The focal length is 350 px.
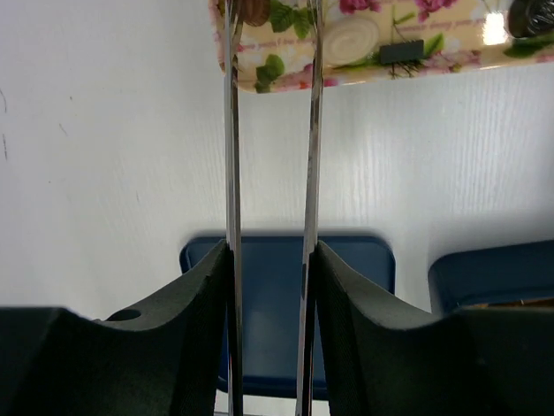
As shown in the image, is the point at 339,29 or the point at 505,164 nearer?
the point at 339,29

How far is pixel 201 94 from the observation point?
10.06 inches

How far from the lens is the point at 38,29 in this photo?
0.844 feet

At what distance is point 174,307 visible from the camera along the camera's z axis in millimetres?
80

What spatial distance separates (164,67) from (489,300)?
0.900 ft

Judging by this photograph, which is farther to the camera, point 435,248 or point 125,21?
point 435,248

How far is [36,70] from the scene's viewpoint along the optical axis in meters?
0.270

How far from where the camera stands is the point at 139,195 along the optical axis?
30.0cm

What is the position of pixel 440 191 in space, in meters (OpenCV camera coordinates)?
(0.121, -0.012, 0.255)

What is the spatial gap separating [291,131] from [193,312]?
19.6 cm

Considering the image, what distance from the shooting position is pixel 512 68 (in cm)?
21.6

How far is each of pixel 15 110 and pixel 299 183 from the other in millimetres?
244

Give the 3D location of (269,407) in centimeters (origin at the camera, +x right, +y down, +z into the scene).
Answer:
(-0.8, 22.3, 38.4)

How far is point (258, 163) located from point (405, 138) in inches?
4.29

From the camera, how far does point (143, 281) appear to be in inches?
13.36

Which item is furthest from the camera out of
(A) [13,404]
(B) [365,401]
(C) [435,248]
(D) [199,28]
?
(C) [435,248]

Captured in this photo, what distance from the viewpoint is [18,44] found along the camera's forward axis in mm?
264

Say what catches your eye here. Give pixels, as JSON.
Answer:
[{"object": "brown chocolate", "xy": [254, 6]}]
